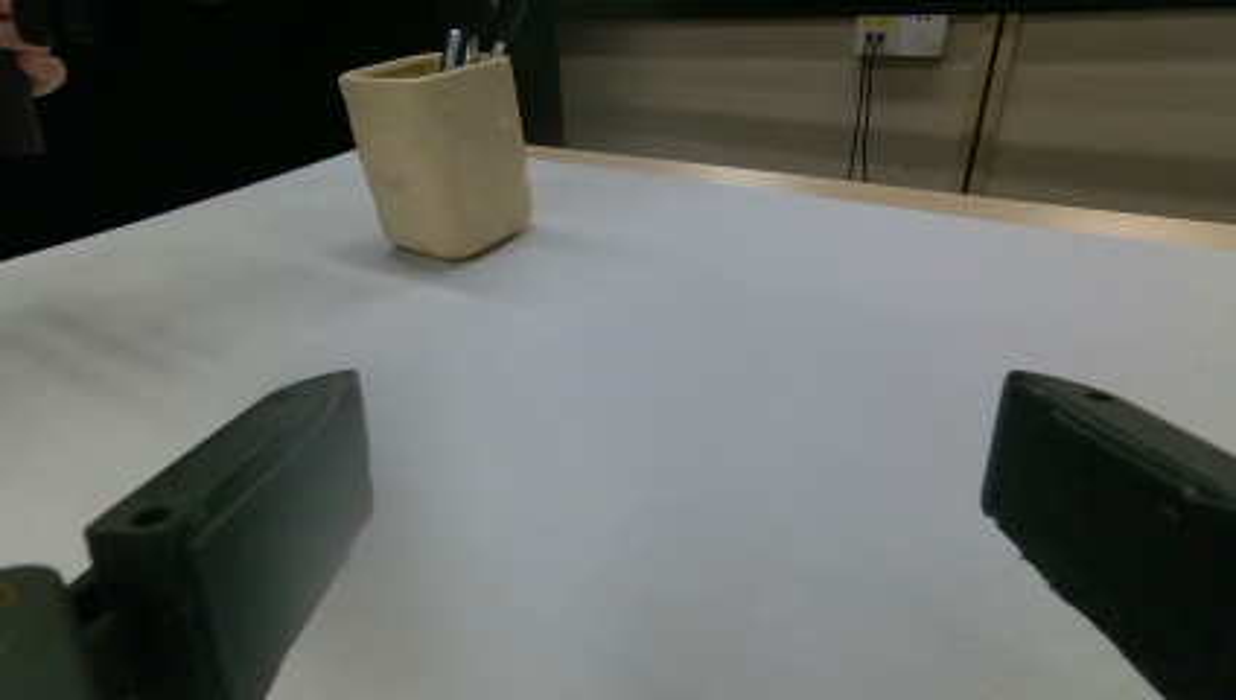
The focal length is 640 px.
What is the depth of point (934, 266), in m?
0.34
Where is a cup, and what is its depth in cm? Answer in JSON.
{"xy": [435, 121], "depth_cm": 34.7}
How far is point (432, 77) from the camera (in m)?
0.34
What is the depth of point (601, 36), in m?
1.64
